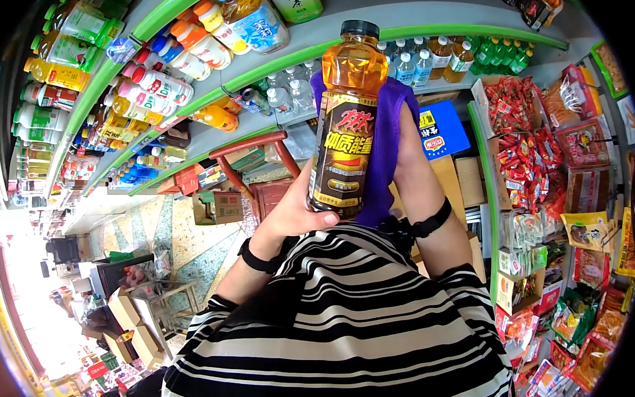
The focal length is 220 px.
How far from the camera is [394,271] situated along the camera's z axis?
0.299 m

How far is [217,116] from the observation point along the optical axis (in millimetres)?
738

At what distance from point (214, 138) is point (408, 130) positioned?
887 mm

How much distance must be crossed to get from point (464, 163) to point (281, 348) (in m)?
1.015

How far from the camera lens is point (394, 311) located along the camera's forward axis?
21.5 cm

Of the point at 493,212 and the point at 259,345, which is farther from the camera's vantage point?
the point at 493,212

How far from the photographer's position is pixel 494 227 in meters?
0.676

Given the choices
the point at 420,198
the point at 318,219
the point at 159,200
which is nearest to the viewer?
the point at 318,219

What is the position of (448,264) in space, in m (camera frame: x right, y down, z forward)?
(0.195, 0.095, 0.277)

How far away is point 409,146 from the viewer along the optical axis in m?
0.232

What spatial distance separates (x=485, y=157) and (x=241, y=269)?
892mm

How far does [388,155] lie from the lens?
23.1 cm

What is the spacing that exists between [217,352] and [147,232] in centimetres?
210.9

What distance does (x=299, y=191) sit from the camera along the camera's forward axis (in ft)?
0.917

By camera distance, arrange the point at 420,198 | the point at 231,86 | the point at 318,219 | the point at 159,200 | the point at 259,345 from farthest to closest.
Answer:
the point at 159,200 → the point at 231,86 → the point at 420,198 → the point at 318,219 → the point at 259,345

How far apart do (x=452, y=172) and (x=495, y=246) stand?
386mm

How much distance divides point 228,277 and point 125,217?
238.4cm

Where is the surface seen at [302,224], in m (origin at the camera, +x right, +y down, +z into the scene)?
(-0.018, 0.033, 0.273)

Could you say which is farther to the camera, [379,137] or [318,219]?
[318,219]

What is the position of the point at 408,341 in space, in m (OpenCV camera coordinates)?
(0.090, 0.138, 0.171)

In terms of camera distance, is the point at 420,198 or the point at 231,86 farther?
the point at 231,86

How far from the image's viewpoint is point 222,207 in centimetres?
122.8

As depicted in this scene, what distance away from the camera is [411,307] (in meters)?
0.216
